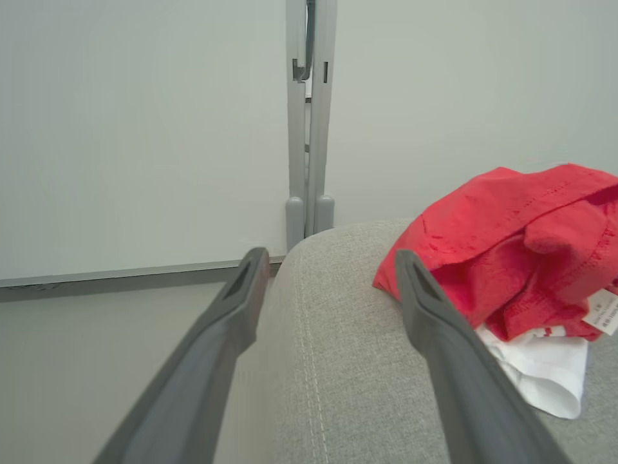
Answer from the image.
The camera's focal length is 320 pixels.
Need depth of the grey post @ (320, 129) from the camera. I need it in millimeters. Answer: The grey post @ (320, 129) sits about 620 mm away.
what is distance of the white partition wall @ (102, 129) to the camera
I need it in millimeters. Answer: The depth is 550 mm.
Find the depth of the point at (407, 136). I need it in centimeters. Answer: Estimated at 65 cm.
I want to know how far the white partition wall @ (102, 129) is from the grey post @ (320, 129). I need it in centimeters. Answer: Roughly 39 cm.
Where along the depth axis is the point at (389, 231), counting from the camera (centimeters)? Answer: It's about 37 cm away.
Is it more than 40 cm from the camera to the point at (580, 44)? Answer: yes
